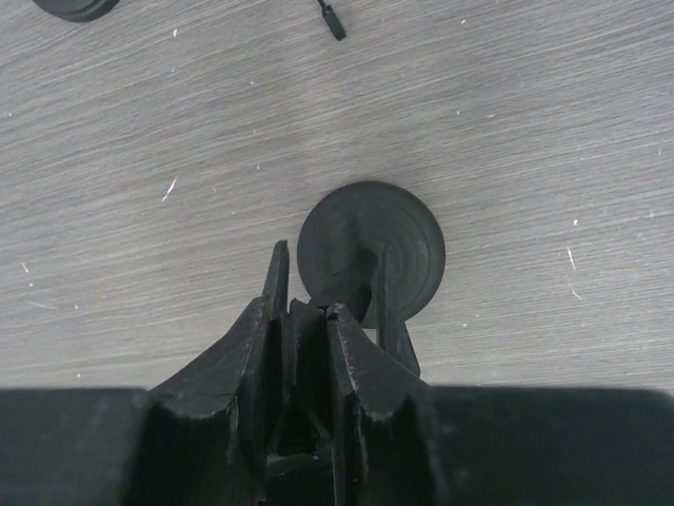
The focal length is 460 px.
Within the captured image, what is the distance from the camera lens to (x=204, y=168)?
36.6 cm

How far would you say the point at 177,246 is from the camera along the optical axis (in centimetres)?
38.6

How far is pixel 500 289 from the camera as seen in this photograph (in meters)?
0.334

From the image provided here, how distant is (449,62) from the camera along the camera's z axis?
31.3cm

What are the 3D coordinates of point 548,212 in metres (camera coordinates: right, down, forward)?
(0.143, -0.027, 0.317)

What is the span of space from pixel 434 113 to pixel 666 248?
0.174 meters

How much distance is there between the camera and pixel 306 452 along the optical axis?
118mm

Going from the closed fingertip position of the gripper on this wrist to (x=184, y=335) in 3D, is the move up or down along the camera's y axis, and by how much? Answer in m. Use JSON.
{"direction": "down", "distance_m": 0.055}

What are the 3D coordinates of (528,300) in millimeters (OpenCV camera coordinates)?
(135, 34, 331)

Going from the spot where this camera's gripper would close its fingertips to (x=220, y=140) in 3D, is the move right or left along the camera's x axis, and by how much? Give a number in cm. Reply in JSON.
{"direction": "left", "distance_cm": 8.1}

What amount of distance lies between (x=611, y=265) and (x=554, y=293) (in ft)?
0.130

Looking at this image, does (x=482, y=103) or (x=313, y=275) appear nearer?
(x=482, y=103)

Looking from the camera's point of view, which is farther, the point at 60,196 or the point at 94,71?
the point at 60,196

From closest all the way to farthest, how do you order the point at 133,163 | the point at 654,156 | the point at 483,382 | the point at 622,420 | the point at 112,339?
the point at 622,420
the point at 654,156
the point at 483,382
the point at 133,163
the point at 112,339

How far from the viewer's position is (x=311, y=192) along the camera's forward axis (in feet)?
1.151

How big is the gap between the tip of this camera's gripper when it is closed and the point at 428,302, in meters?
0.212

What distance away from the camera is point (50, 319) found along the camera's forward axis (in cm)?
43.4

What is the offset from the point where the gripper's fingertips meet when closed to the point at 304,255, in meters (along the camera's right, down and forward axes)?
(-0.013, -0.018, 0.200)

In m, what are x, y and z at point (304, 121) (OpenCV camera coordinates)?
(-0.025, -0.098, 0.341)

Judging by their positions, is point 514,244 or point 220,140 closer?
point 514,244

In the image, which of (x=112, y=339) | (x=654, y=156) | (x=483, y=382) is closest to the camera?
(x=654, y=156)

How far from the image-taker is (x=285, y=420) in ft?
0.386

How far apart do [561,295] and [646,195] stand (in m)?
0.082

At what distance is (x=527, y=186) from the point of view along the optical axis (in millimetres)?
317

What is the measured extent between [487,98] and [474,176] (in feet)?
0.170

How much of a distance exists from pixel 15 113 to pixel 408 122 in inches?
13.88

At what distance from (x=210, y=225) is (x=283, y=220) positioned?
0.065 meters
